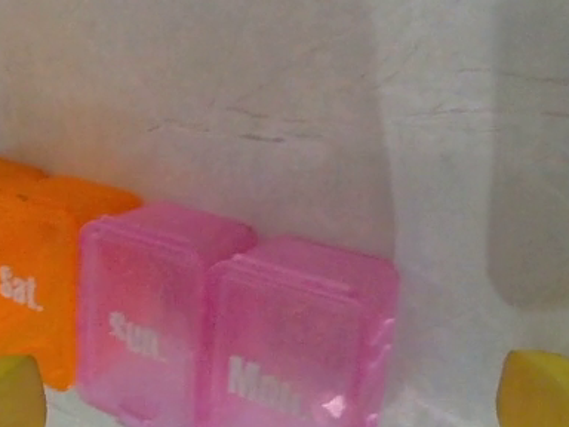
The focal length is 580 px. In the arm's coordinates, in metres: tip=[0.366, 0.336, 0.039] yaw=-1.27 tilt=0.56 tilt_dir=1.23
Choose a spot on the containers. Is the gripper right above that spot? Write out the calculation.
Containers: at (178, 344)
Going straight down, the gripper lands at: (267, 384)
Gap right in the image ~ -0.015 m
Gap up in the image ~ 0.006 m
Image right, in the arm's axes = (cos(yaw), sin(yaw)) = (cos(-1.27), sin(-1.27)) = (0.296, -0.955)
Image up, in the arm's axes = (-sin(yaw), cos(yaw)) = (0.955, 0.296)
Move = gap right * image right + gap up * image up = -0.015 * (0.296, -0.955) + 0.006 * (0.955, 0.296) = (0.001, 0.016) m
New position = tip + move = (0.366, 0.336) + (0.001, 0.016) = (0.367, 0.352) m
Distance to move = sqrt(0.001**2 + 0.016**2) = 0.016 m
Lined up (within 0.02 m)? 0.016 < 0.02, so yes
